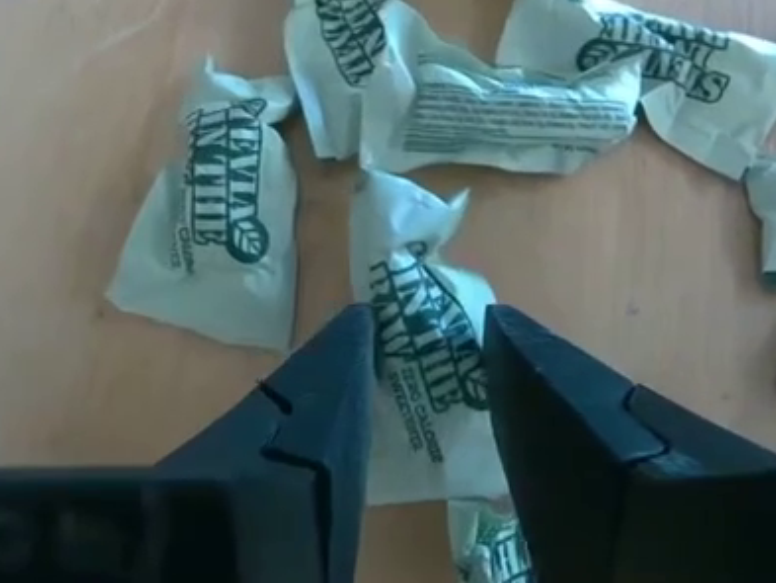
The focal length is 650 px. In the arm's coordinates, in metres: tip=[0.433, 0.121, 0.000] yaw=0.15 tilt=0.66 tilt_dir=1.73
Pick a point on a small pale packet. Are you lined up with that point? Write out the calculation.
Small pale packet: pixel (435, 457)
Where the gripper would land if it went straight down: (442, 339)
Gap right in the picture ~ -0.002 m
Gap up in the picture ~ -0.019 m
Picture right, in the arm's axes = (cos(yaw), sin(yaw)) = (cos(0.15), sin(0.15)) = (0.989, 0.149)
Picture up, in the arm's axes = (-sin(yaw), cos(yaw)) = (-0.149, 0.989)
Move = gap right * picture right + gap up * picture up = -0.002 * (0.989, 0.149) + (-0.019) * (-0.149, 0.989) = (0.001, -0.019) m
New position = tip + move = (0.433, 0.121) + (0.001, -0.019) = (0.434, 0.102) m
Length of the move = sqrt(0.001**2 + (-0.019)**2) = 0.019 m
Lined up (within 0.02 m)? 0.019 < 0.02, so yes
